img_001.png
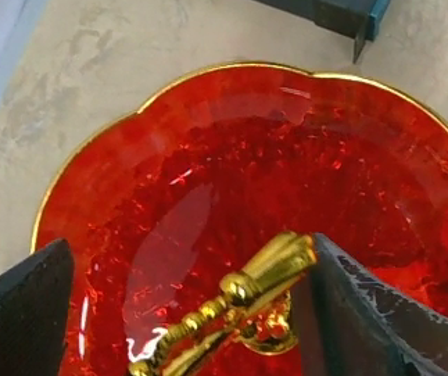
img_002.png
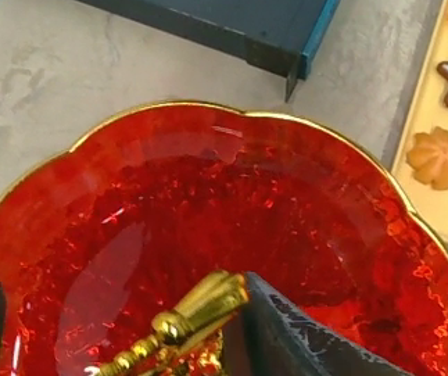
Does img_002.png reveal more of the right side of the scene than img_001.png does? yes
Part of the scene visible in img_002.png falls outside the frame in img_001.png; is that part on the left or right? right
